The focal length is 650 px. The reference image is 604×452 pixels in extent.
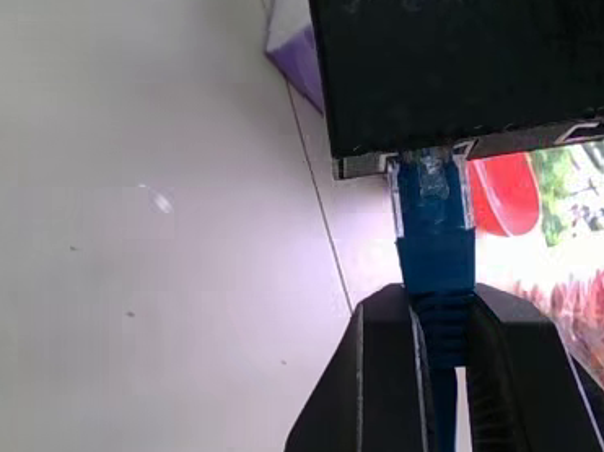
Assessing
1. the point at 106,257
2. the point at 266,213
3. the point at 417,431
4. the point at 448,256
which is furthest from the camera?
the point at 266,213

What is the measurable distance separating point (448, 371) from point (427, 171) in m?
0.031

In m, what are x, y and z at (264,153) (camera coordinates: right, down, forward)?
(-0.019, -0.036, 0.326)

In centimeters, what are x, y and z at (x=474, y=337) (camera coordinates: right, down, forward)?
(2.4, 1.5, 8.7)

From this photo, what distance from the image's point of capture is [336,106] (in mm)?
88

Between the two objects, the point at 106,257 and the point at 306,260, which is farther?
the point at 306,260

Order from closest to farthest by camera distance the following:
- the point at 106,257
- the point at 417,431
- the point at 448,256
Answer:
the point at 417,431
the point at 448,256
the point at 106,257

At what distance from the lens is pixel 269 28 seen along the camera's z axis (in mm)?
360

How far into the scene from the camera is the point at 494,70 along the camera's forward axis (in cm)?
8.3

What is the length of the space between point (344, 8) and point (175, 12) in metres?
0.240

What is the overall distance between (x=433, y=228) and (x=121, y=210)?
15.9 cm

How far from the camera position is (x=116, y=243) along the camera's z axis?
220 mm

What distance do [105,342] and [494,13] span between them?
0.512ft

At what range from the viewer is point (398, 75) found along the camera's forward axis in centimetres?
8.5

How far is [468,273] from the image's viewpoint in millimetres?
92

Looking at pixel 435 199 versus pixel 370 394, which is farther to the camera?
pixel 435 199

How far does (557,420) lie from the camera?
0.213 feet

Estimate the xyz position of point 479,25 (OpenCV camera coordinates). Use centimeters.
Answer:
(2.3, -2.6, 8.3)

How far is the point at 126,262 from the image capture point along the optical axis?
0.720ft

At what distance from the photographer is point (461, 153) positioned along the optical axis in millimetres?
91

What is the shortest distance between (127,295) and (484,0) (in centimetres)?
16.2

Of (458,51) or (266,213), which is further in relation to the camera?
(266,213)

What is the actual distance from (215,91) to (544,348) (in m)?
0.258
